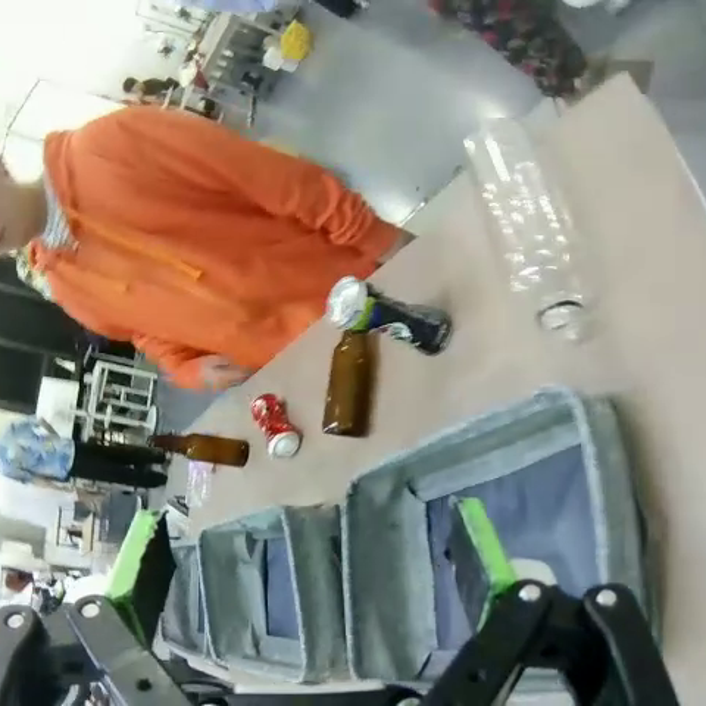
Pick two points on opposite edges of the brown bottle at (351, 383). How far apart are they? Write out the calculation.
Actual size ≈ 5.3 cm
Opposite edges: (330, 381), (370, 386)
Size in the image = √((370 - 330)² + (386 - 381)²) = 40 px
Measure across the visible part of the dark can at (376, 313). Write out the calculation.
Actual size ≈ 13.9 cm
Opposite edges: (330, 296), (447, 340)
Size in the image = √((447 - 330)² + (340 - 296)²) = 125 px
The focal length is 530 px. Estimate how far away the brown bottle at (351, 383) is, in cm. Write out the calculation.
Depth = focal length · actual size / size in the image = 530 · 5.3 / 40 = 70.2 cm
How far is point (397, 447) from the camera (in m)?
0.61
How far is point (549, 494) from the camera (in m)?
0.40
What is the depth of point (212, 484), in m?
1.13
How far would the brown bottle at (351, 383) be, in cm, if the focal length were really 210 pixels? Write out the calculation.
Depth = focal length · actual size / size in the image = 210 · 5.3 / 40 = 27.8 cm
